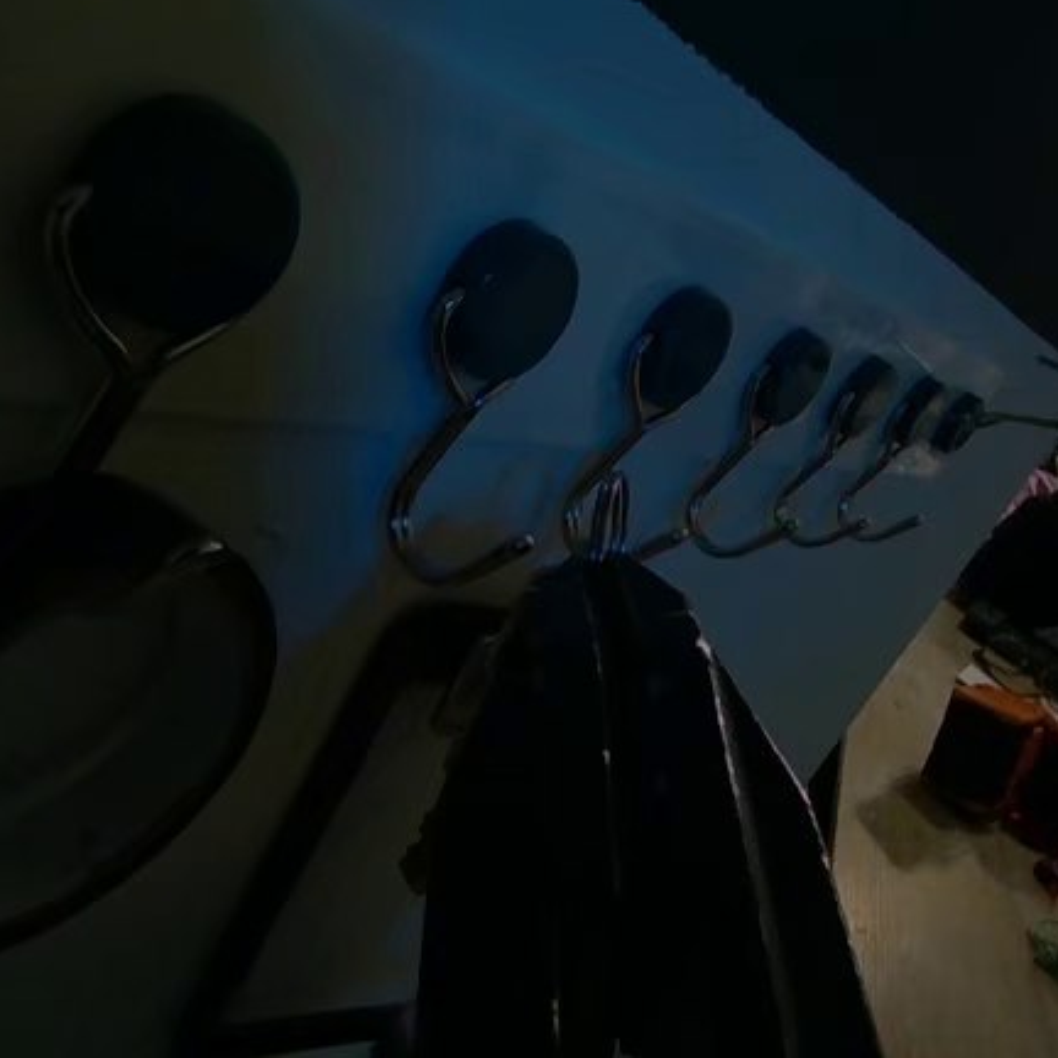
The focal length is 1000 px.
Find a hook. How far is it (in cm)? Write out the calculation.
Location: (679, 348)
Opposite edges: (561, 526), (714, 296)
Size in the image = sqrt((714 - 561)^2 + (526 - 296)^2) = 276 px
True size ≈ 3.7 cm
Distance from the camera = focal length * true size / size in the image = 1000 * 3.7 / 276 = 13.4 cm
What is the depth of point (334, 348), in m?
0.098
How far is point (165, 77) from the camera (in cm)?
7.0
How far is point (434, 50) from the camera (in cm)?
8.6
